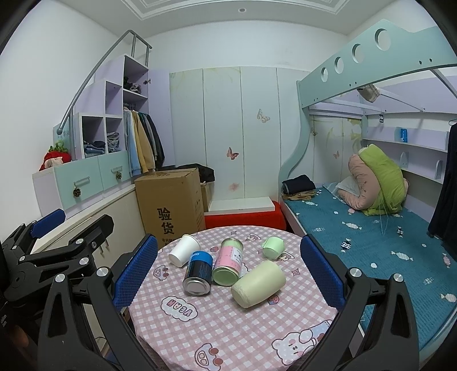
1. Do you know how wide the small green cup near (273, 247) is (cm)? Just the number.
7.0
